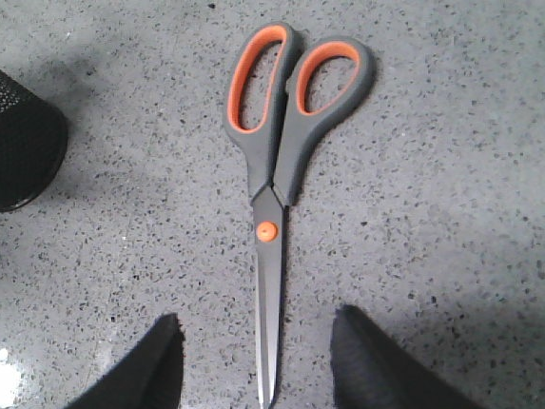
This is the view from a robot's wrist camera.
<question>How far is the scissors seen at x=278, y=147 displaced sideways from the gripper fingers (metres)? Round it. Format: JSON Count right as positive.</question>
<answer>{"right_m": 0.01}</answer>
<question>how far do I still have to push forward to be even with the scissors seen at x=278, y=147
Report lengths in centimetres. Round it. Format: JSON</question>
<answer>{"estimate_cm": 14}</answer>
